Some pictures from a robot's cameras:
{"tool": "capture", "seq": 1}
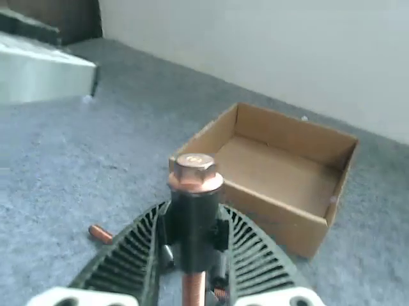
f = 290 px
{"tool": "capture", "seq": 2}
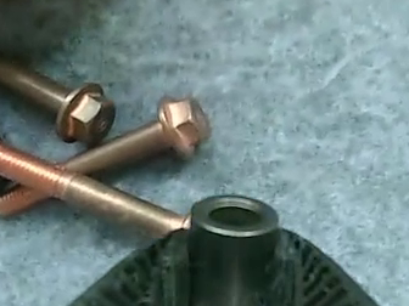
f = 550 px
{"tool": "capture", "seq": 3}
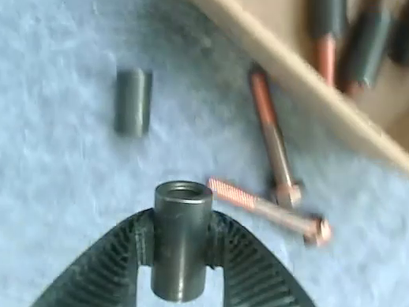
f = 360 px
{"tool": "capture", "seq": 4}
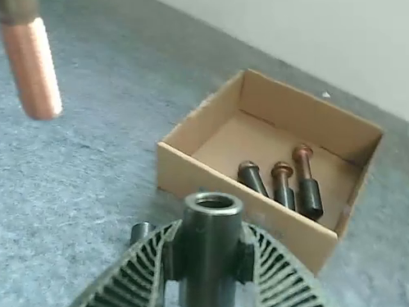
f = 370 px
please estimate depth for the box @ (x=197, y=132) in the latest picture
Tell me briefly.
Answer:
Approximately 0.348 m.
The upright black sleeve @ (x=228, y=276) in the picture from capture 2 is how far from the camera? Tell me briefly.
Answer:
The depth is 0.111 m.
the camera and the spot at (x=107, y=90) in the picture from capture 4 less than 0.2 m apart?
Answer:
No
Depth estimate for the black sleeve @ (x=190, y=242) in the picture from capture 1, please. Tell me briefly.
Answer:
Estimated at 0.111 m.
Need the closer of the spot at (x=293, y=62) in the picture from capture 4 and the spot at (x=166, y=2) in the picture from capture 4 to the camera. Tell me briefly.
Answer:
The spot at (x=293, y=62) in the picture from capture 4.
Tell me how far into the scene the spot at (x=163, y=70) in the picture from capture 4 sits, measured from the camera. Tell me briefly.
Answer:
It's 0.466 m away.
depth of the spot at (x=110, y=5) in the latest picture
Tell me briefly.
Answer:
0.584 m, roughly.
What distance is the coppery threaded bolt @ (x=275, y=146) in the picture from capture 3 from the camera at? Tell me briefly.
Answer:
About 0.189 m from the camera.
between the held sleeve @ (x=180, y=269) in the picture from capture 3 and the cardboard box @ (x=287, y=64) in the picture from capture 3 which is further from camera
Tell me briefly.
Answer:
The cardboard box, I'd say.
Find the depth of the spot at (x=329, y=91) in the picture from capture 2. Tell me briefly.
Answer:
The depth is 0.167 m.
